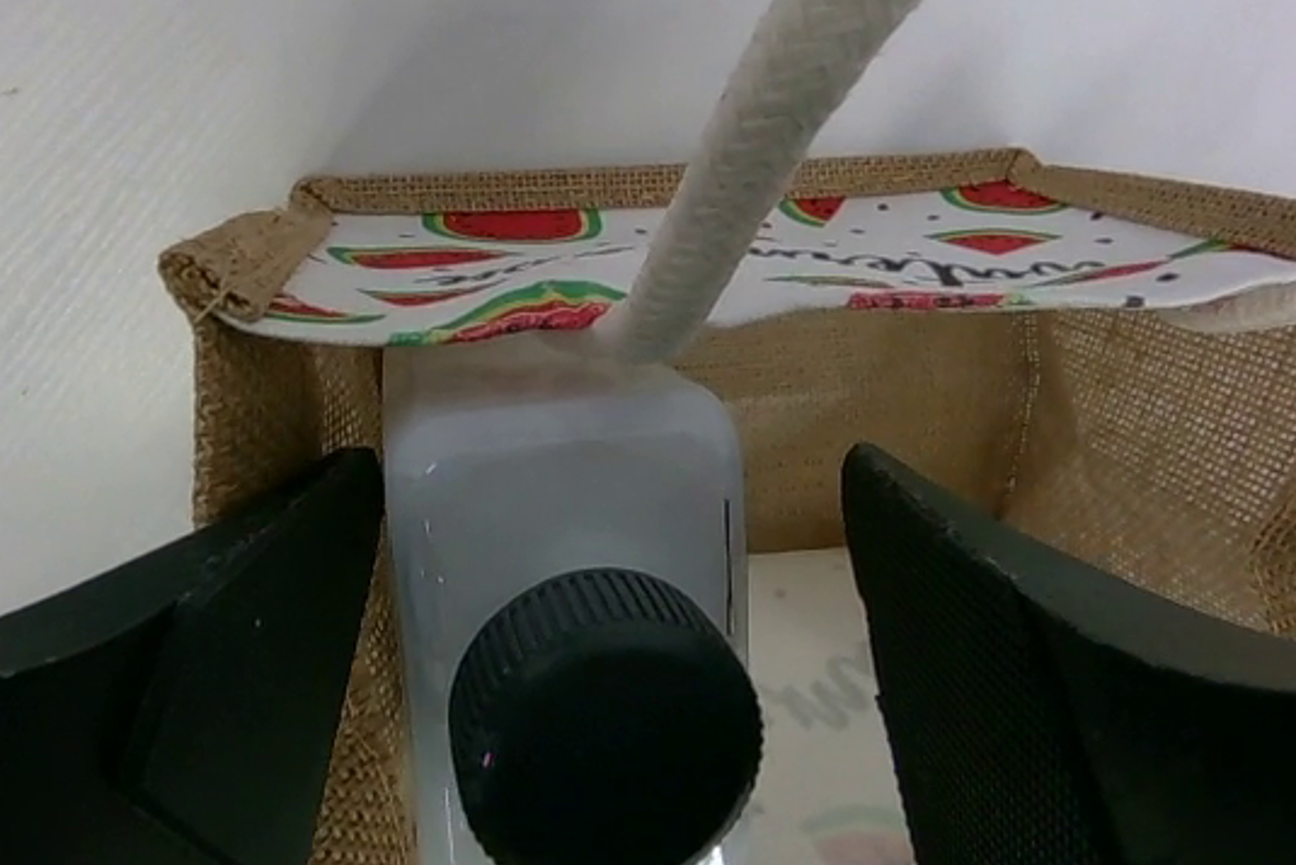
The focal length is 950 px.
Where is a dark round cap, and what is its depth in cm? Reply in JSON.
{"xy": [601, 703], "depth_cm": 10.5}
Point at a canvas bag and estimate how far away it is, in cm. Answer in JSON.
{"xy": [1173, 449], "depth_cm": 21.1}
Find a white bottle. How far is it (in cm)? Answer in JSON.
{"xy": [565, 502], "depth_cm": 12.1}
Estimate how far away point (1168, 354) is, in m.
0.216
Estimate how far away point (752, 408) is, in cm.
28.9
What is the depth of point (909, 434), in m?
0.299
